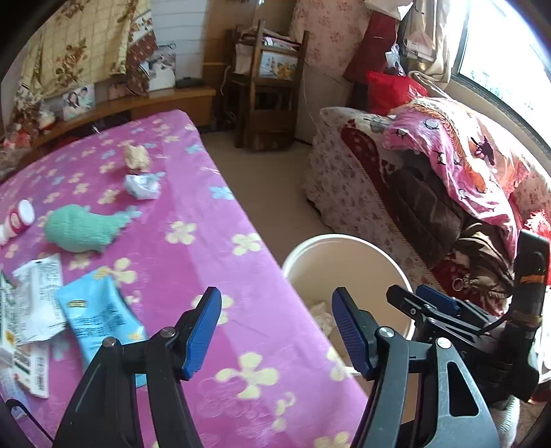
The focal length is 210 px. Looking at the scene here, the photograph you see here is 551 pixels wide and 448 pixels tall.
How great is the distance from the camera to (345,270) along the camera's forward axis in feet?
1.486

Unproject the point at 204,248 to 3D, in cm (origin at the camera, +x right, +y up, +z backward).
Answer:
(-8.1, -1.3, -23.3)

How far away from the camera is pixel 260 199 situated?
3.328ft

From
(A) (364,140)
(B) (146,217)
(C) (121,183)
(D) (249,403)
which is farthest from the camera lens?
(A) (364,140)

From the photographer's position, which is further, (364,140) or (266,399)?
(364,140)

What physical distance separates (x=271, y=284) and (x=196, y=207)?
0.148 metres

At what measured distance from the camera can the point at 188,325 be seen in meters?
0.079

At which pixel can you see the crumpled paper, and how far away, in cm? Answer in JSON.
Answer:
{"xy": [142, 186], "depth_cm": 25.0}

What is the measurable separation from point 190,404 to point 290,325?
120 mm

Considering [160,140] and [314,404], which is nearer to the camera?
[314,404]

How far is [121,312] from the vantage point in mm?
141

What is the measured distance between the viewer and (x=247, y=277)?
219mm

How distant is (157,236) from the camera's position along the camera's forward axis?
9.08 inches

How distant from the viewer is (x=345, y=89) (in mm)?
1192

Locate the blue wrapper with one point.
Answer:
(100,321)

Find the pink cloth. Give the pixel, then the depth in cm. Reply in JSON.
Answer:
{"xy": [193, 262], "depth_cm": 21.8}

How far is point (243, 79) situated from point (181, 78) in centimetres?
53.0

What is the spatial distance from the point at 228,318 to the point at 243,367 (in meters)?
0.048

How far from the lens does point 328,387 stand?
0.498ft

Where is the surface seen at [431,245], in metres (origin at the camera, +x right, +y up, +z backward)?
(0.415, -0.023, -0.448)
